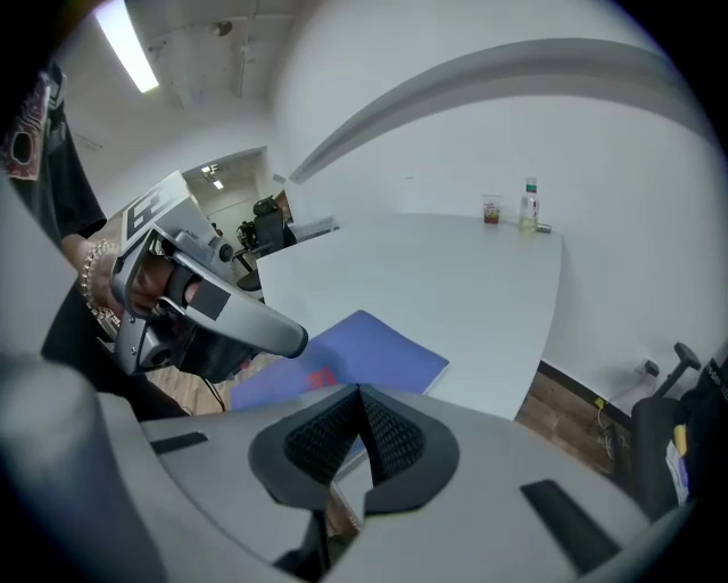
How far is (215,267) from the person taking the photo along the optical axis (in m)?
0.142

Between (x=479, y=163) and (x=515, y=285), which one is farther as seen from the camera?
(x=479, y=163)

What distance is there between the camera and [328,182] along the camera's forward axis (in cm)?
177.2

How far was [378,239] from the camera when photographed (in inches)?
24.33

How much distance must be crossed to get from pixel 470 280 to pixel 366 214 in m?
1.433

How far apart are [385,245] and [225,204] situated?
648.9 cm

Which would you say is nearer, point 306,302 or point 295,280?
point 306,302

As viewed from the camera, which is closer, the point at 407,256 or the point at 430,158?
the point at 407,256

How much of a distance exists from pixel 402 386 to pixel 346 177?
1.833 m

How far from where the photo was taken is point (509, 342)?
0.535 ft

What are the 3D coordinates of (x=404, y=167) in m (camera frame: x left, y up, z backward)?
(-0.298, 0.853, -0.953)

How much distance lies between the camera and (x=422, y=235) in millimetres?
584

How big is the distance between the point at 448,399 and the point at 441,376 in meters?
0.025

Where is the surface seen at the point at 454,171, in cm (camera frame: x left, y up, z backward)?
(-50.4, 67.0, -72.2)

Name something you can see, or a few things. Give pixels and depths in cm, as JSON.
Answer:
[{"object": "notebook", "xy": [381, 346], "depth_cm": 20.3}]

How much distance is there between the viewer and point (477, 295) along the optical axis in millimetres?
247

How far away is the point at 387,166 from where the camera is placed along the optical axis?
1052 millimetres

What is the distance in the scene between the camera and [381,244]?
0.565 metres
